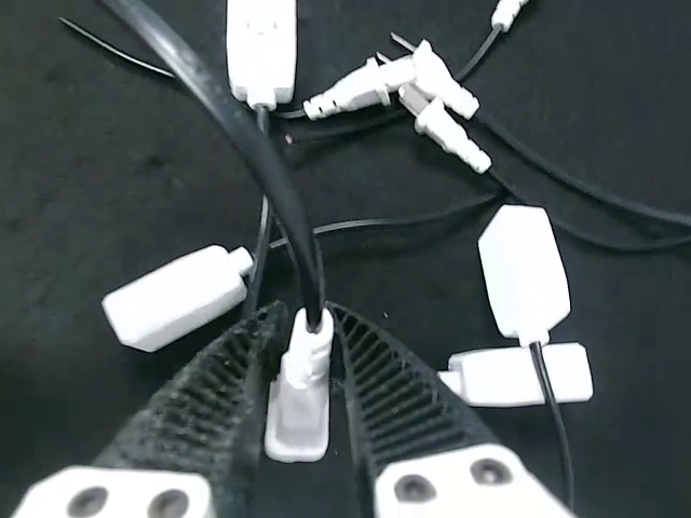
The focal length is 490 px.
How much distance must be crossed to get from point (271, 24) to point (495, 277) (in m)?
0.153

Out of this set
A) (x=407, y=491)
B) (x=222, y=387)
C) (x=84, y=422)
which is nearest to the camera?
(x=407, y=491)

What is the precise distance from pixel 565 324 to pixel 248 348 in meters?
0.164

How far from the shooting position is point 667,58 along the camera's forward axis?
258 millimetres

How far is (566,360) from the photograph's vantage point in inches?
7.41

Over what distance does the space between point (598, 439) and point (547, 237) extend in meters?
0.091

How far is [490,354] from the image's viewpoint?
0.195 meters

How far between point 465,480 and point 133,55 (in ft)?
0.777

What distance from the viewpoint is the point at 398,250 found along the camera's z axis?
0.224 meters

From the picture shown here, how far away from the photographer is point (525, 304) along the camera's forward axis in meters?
0.190

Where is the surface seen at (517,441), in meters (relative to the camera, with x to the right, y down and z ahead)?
(0.075, 0.080, 0.208)

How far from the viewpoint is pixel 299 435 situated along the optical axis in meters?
0.122

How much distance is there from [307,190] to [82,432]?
0.137 metres

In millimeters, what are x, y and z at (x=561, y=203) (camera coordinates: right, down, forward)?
(106, -23, 235)

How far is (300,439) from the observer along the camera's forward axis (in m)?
0.122

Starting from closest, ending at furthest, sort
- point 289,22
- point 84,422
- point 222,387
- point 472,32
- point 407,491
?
point 407,491 → point 222,387 → point 84,422 → point 289,22 → point 472,32

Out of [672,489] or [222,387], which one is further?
[672,489]

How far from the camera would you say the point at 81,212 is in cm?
21.7

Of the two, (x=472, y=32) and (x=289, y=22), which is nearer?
(x=289, y=22)

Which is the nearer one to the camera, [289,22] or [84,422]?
[84,422]

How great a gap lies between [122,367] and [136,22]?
0.162 meters

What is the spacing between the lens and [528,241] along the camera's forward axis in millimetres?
197

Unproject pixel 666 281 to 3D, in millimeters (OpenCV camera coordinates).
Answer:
(153, 14, 230)
